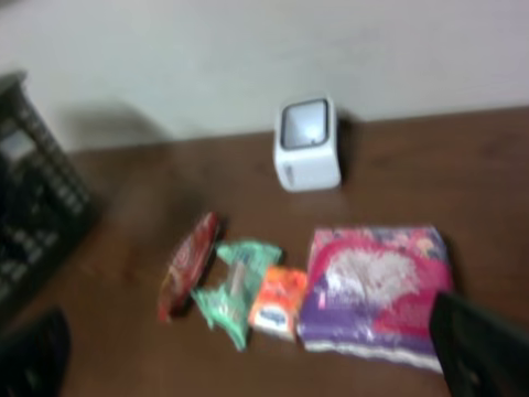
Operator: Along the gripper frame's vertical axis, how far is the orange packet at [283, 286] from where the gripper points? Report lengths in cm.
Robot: 17.6 centimeters down.
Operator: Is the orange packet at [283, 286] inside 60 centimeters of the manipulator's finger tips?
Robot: Yes.
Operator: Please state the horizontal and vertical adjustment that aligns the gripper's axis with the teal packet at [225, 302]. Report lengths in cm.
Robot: 1.8 centimeters to the left, 19.5 centimeters down.
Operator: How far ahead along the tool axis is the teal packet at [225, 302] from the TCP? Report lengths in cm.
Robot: ~23.5 centimeters.
